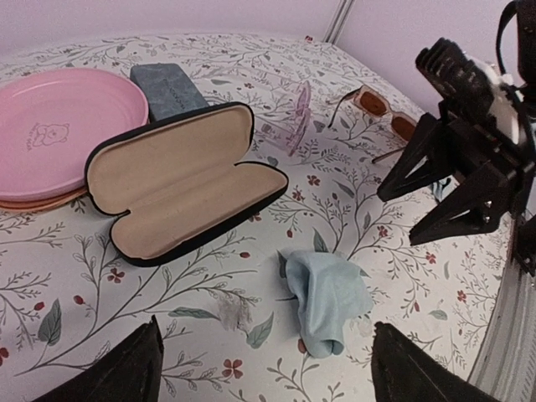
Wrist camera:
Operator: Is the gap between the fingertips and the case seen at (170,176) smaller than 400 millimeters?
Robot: Yes
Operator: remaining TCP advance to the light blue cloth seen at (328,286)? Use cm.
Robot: 9.0 centimeters
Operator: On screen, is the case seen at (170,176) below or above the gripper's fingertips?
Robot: Above
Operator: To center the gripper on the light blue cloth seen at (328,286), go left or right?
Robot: Right
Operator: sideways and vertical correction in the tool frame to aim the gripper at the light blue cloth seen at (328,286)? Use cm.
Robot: Right 4.6 centimeters; down 5.8 centimeters
